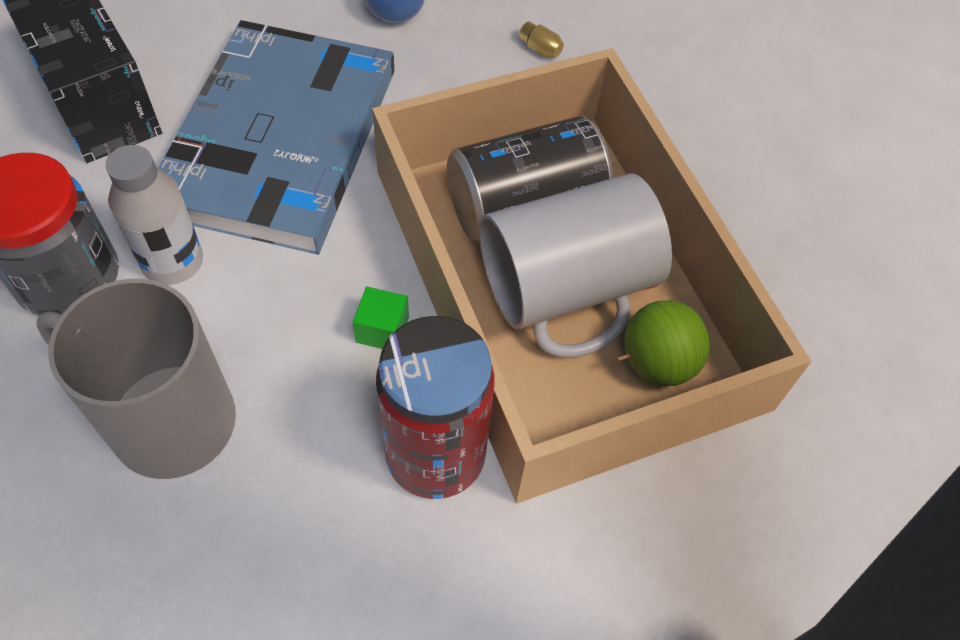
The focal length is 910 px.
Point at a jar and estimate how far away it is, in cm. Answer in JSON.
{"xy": [435, 405], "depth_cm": 49.5}
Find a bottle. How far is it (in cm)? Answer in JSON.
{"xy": [152, 216], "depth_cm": 61.7}
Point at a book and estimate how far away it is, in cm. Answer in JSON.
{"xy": [277, 134], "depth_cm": 73.3}
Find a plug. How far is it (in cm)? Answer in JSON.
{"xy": [541, 39], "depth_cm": 80.5}
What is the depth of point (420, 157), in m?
0.74
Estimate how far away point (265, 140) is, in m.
0.73
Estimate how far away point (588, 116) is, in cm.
77.4
